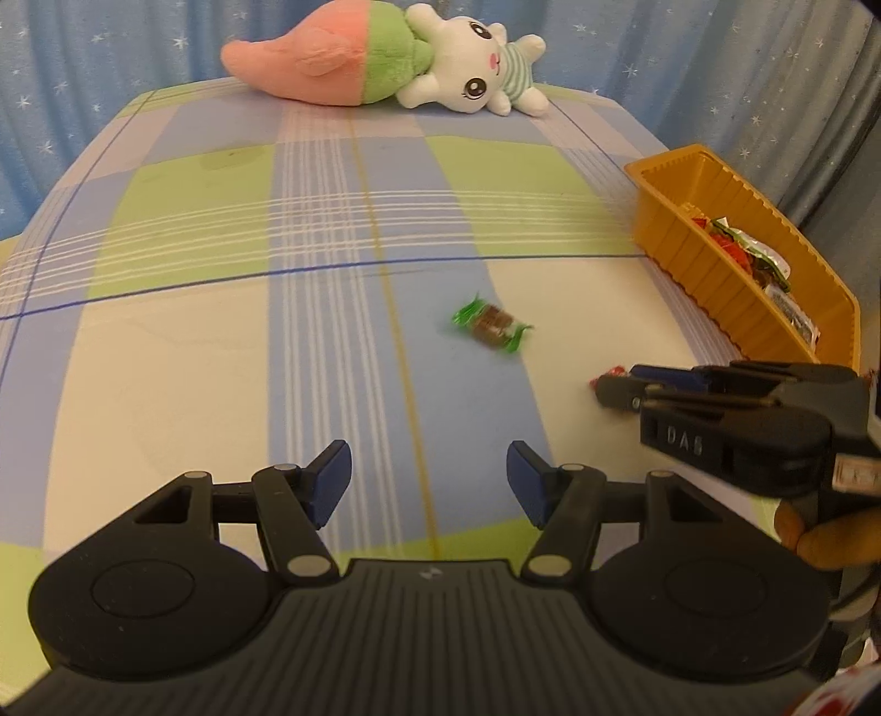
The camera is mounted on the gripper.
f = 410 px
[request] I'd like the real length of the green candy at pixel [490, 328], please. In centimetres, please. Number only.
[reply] 4.2
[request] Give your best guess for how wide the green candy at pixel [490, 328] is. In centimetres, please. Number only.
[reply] 2.4
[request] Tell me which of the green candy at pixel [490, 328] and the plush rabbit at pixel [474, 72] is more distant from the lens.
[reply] plush rabbit
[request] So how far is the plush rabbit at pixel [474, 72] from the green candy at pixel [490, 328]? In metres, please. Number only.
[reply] 0.315
